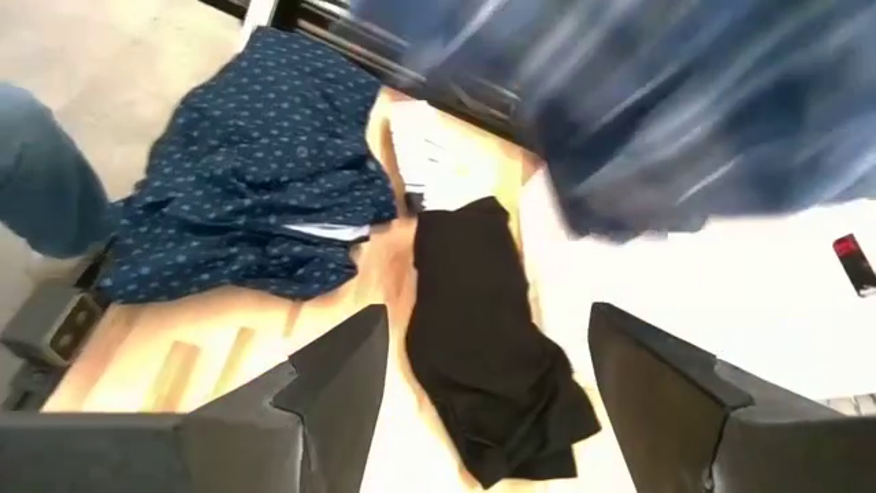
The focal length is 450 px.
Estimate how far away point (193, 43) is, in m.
1.580
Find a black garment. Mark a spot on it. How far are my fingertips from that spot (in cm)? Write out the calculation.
Where the fingertips would meet: at (489, 325), depth ≈ 10.9 cm
Black garment: at (486, 348), depth ≈ 40.3 cm
Ahead = object depth - fingertip depth = 40.3 - 10.9 = 29.4 cm
Right of the fingertips ≈ 2.6 cm
Down from the fingertips ≈ 7.1 cm
Total distance = sqrt(ahead^2 + right^2 + down^2) = sqrt(29.4^2 + 2.6^2 + 7.1^2) = 30.4 cm
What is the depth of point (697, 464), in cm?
6.7
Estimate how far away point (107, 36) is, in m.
1.456
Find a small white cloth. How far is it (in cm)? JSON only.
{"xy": [426, 158], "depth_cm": 54.0}
